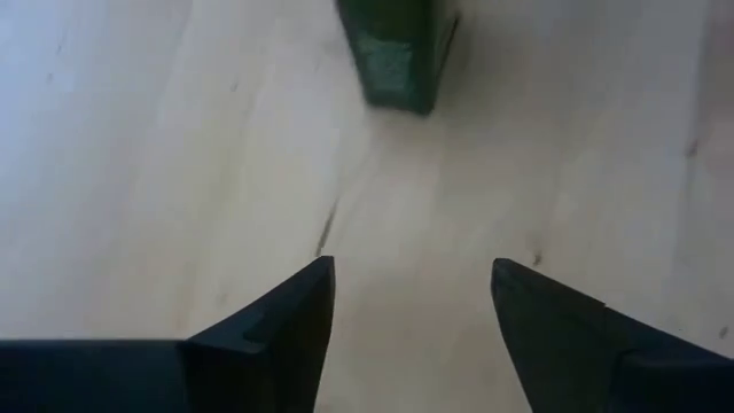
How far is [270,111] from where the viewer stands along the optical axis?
0.559 feet

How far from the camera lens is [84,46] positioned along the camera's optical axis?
0.189 meters

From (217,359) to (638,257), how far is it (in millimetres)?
157

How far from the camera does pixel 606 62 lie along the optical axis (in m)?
0.154

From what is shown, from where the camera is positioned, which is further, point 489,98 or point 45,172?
point 45,172

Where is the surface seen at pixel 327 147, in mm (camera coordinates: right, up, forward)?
(-19, 28, 164)

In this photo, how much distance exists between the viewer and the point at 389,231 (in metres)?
0.156

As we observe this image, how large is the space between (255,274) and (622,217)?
0.152 metres

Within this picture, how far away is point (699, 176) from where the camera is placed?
0.470ft

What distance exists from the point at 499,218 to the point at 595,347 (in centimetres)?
9.2

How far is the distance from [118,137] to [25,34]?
84 millimetres

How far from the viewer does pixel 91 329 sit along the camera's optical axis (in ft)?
0.546

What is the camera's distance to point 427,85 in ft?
0.465

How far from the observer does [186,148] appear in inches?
6.82

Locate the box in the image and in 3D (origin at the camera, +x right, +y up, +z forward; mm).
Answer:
(395, 56), at (8, 52, 125)

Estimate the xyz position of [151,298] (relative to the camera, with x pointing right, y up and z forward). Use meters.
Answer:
(-0.098, -0.040, 0.165)

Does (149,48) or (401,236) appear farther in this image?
(149,48)

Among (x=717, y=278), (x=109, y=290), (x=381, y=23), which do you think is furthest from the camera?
(x=109, y=290)
